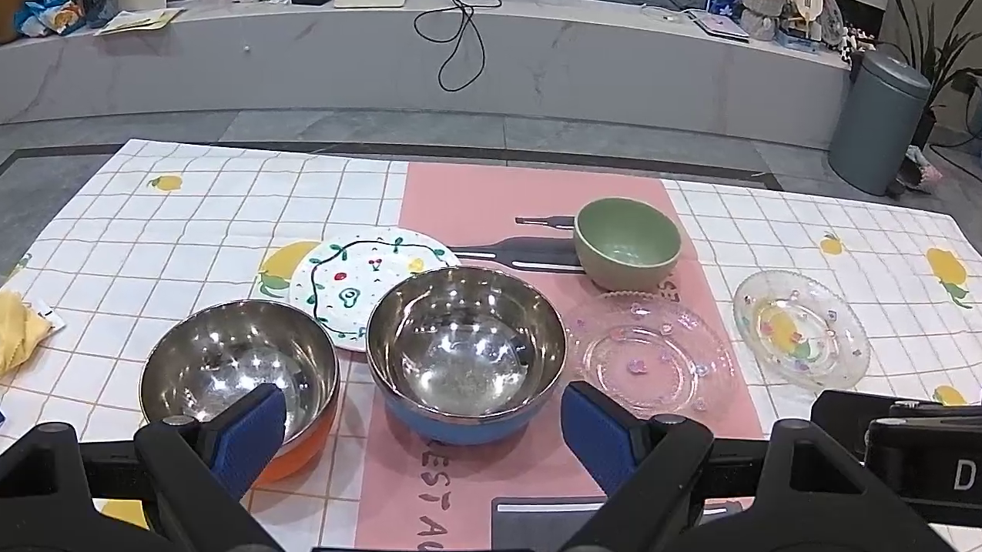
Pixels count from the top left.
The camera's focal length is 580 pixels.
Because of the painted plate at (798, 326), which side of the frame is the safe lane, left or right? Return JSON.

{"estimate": "left"}

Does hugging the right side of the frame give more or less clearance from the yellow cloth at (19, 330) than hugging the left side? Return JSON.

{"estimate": "more"}

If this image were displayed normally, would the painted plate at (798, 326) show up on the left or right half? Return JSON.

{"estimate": "right"}

